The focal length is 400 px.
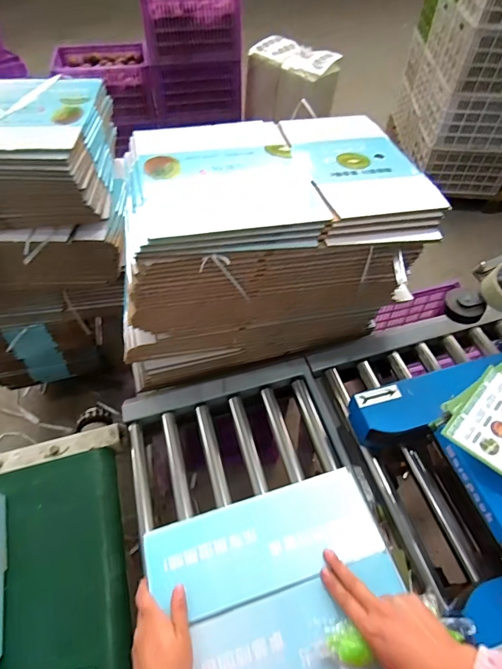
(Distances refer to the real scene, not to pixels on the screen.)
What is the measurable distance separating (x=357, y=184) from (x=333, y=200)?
0.252 feet

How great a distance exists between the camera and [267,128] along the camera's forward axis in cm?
83.0

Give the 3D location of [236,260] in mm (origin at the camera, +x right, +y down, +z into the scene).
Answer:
(-23, -120, 648)

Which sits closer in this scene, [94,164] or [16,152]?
[16,152]

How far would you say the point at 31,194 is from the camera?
862 mm

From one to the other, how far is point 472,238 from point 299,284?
190.7 cm

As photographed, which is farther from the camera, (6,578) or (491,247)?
(491,247)

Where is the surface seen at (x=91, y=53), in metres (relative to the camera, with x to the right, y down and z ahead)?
(-0.769, -1.351, 1.920)

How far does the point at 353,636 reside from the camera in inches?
17.19

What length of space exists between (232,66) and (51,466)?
1.951 meters

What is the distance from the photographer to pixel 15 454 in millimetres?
711

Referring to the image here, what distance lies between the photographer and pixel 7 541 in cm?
63.6

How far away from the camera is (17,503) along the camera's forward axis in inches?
26.65

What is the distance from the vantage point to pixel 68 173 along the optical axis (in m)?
0.820

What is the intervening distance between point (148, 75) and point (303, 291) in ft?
5.750

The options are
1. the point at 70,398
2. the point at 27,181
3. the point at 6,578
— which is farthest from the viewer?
the point at 70,398

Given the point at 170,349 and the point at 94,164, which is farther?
the point at 94,164

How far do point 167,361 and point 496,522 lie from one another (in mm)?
604

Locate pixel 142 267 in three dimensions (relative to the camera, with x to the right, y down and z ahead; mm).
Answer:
(-167, -104, 618)

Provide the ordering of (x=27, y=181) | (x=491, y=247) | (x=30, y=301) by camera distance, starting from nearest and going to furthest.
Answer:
1. (x=27, y=181)
2. (x=30, y=301)
3. (x=491, y=247)

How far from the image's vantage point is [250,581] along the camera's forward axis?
49.5cm

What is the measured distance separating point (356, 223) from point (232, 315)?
0.274 m

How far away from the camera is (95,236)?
0.935 meters
